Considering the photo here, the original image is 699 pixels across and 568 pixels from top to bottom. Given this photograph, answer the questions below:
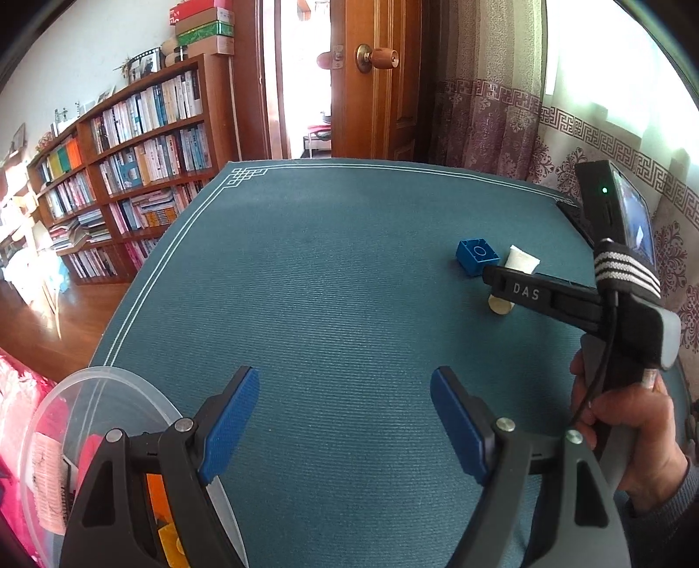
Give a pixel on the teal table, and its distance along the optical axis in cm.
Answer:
(328,280), 23.4 cm

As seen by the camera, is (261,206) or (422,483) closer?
(422,483)

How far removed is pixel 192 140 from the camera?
84.8 centimetres

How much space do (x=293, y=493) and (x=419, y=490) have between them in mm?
72

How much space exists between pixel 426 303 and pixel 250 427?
164 mm

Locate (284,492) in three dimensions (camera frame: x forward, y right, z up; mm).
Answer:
(120, -34, -110)

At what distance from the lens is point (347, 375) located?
17.4 cm

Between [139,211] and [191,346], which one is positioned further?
[139,211]

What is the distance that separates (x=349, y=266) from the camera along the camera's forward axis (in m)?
0.25

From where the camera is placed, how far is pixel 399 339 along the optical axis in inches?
7.61

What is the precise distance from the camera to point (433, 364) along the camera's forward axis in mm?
178

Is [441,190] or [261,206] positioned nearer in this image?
[261,206]

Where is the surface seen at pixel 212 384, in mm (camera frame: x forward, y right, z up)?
(166, -93, -60)

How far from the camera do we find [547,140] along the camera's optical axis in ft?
1.23

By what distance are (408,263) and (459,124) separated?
2.006ft

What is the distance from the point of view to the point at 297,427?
0.490 feet

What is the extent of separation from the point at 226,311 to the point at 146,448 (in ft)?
0.53

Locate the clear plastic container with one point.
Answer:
(101, 406)

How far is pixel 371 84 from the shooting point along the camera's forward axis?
1.527 ft
